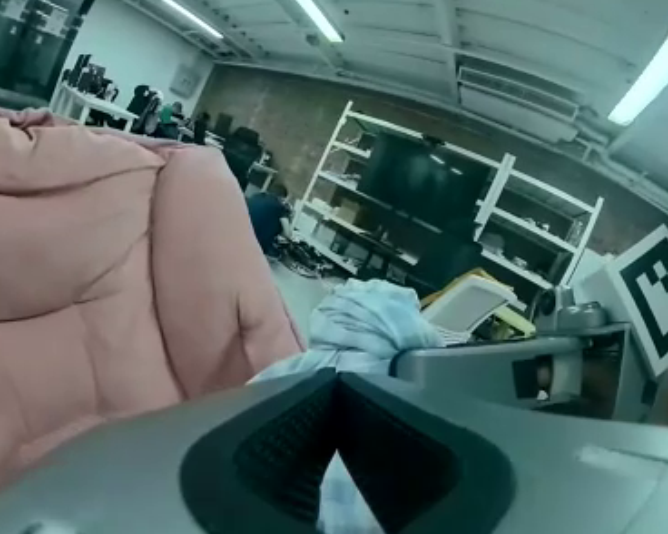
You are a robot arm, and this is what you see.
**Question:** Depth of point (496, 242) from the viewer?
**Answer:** Roughly 280.6 centimeters.

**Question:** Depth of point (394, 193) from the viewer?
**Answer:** Roughly 292.6 centimeters.

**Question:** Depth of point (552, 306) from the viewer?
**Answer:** Roughly 16.0 centimeters.

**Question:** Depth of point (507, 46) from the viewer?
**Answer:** Roughly 193.7 centimeters.

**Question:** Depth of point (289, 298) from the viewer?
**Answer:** Roughly 217.4 centimeters.

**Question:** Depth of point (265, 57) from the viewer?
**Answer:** Roughly 416.5 centimeters.

